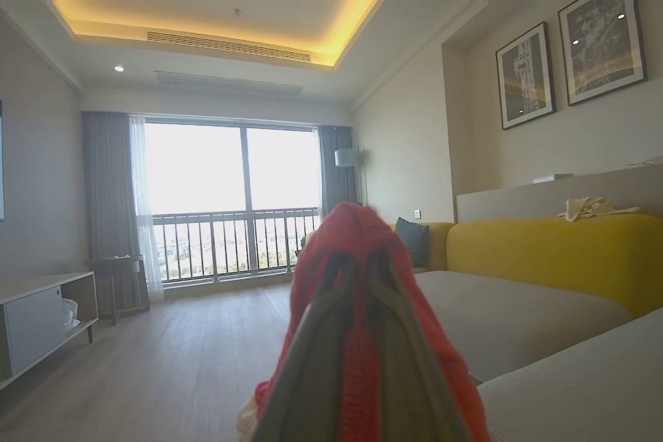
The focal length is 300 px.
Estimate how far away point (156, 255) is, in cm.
294.2
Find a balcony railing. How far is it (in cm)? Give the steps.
Pixel: (218, 244)
Opposite edges: (235, 211), (240, 276)
Span in pixels = √((240 - 235)² + (276 - 211)²) = 65 px
Actual span ≈ 72.6 cm
Depth = focal length · actual span / span in pixels = 300 · 72.6 / 65 = 335.1 cm
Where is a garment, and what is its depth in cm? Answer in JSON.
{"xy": [584, 207], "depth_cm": 135.9}
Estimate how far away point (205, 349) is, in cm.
176.9
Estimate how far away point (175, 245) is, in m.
3.109
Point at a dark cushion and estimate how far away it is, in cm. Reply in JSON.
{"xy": [412, 232], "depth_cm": 217.3}
